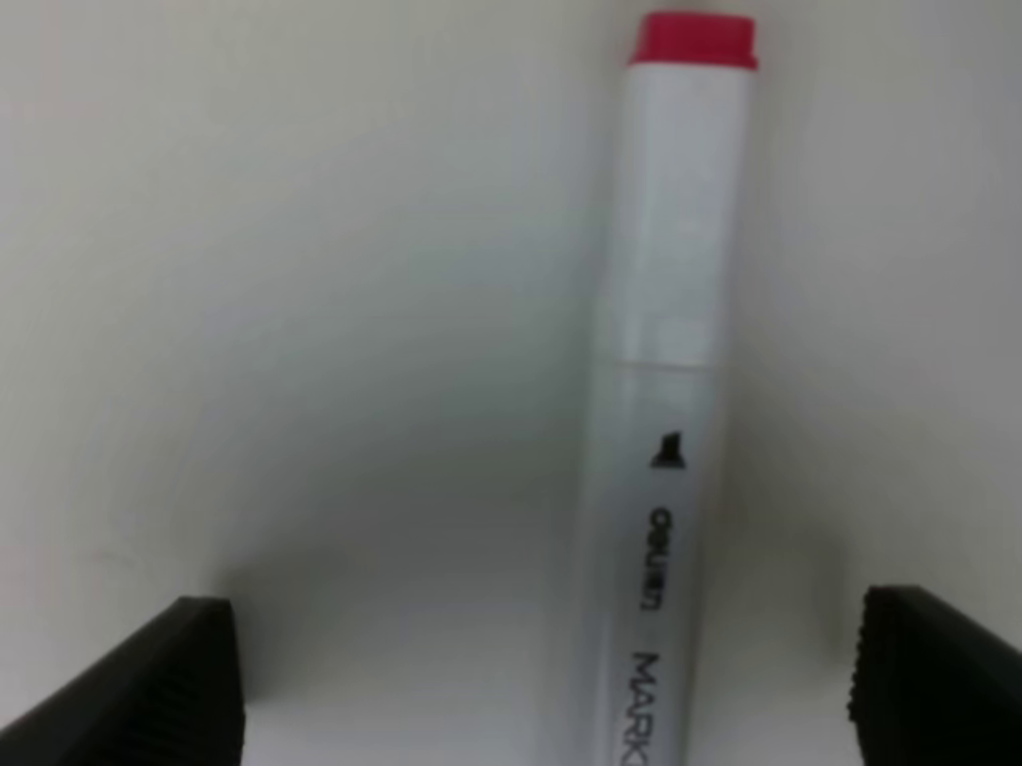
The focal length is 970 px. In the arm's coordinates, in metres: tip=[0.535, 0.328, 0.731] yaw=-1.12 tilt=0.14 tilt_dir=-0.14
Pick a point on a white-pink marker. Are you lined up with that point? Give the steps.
White-pink marker: pixel (673, 401)
Spot straight below the gripper: (545, 626)
Gap right in the image ~ 0.013 m
Gap up in the image ~ 0.033 m
Image right, in the arm's axes = (cos(yaw), sin(yaw)) = (cos(-1.12), sin(-1.12)) = (0.436, -0.900)
Image up, in the arm's axes = (-sin(yaw), cos(yaw)) = (0.900, 0.436)
Move = gap right * image right + gap up * image up = 0.013 * (0.436, -0.900) + 0.033 * (0.900, 0.436) = (0.035, 0.003) m
Target = tip + move = (0.535, 0.328) + (0.035, 0.003) = (0.570, 0.331) m
Length of the move = sqrt(0.035**2 + 0.003**2) = 0.035 m
Lined up (within 0.02 m)? 0.035 >= 0.02, so no
